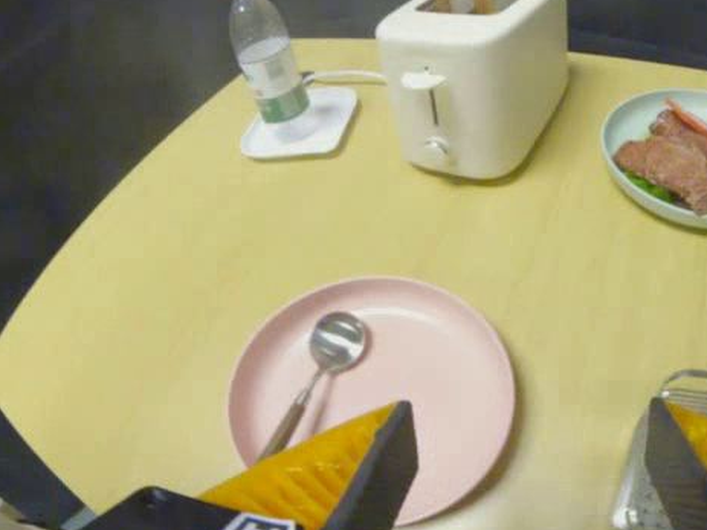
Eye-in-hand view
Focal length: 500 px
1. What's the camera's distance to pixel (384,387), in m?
0.351 m or so.
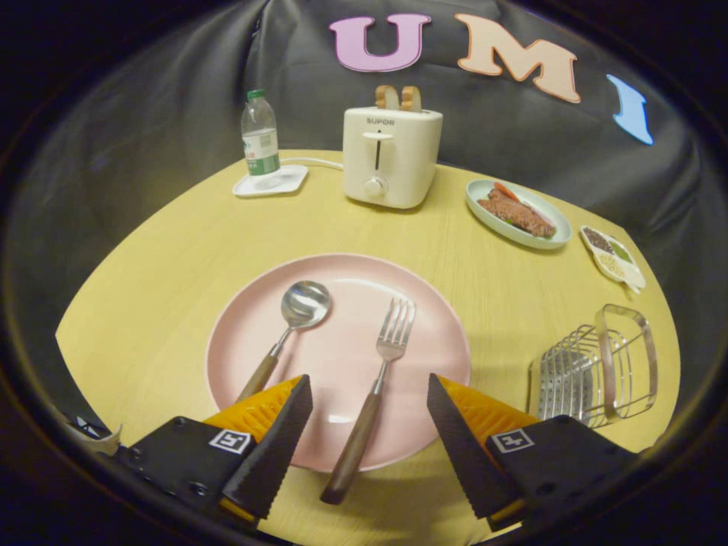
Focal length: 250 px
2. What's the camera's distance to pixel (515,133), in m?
0.470 m or so.
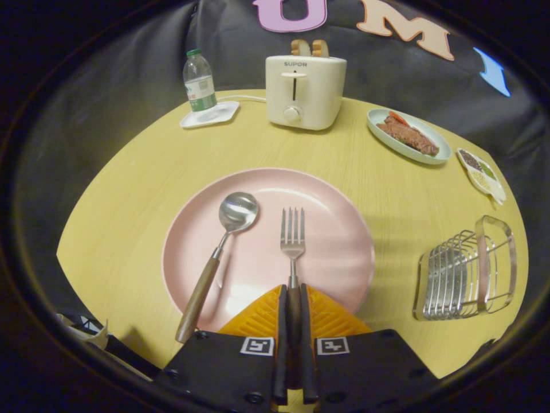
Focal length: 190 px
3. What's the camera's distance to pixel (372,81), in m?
0.435 m or so.
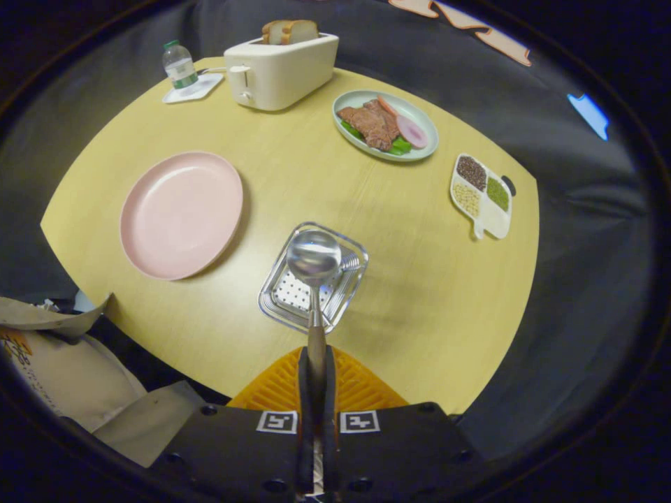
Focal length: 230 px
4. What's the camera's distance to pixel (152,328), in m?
0.245 m or so.
